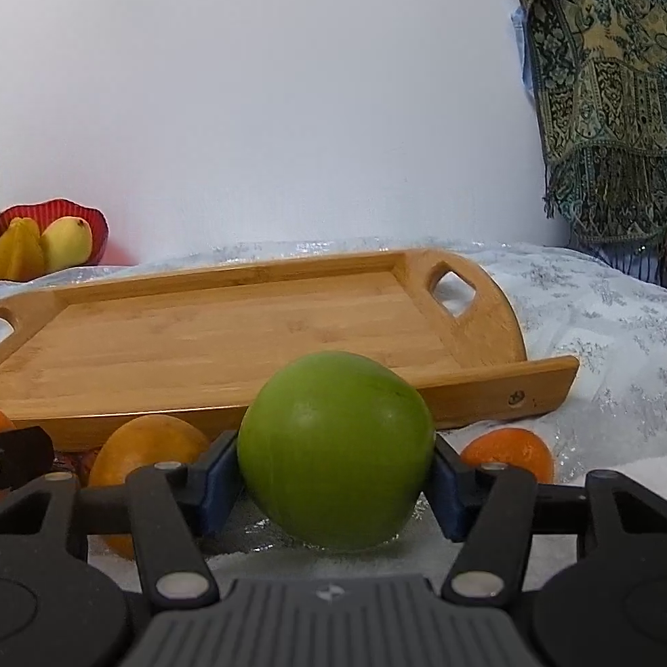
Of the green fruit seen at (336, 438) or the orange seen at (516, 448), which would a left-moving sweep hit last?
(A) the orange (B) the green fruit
(B)
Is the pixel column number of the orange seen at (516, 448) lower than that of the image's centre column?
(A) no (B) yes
(A)
